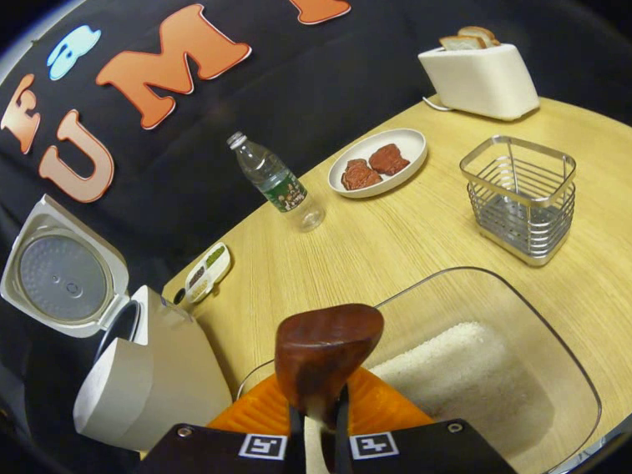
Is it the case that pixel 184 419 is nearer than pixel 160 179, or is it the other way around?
pixel 184 419

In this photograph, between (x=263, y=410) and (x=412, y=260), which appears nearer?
(x=263, y=410)

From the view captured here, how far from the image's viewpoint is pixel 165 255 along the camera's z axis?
88.8 cm

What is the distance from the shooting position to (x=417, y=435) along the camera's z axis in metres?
0.060

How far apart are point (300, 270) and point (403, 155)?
30.8 centimetres

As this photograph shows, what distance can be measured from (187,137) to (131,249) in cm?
53.7

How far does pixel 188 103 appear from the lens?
0.556 m

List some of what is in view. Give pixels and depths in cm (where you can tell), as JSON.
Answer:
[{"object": "clear rice container", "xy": [498, 357]}, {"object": "wooden spoon", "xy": [324, 353], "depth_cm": 7.3}, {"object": "wire chopstick holder", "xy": [521, 197]}, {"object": "table", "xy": [614, 274]}]

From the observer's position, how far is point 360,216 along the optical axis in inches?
17.09

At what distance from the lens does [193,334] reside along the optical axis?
35.7 cm

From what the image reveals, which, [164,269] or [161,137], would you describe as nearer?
[161,137]

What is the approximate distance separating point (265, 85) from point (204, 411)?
0.741m

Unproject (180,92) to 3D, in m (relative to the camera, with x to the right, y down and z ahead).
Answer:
(-0.346, -0.427, 0.529)

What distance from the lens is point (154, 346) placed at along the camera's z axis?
246 mm

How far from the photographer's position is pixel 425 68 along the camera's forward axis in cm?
41.9

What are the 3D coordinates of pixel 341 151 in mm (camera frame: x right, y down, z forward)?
(67, -259, 681)

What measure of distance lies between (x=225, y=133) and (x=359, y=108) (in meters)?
0.367

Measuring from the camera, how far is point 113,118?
0.514 meters
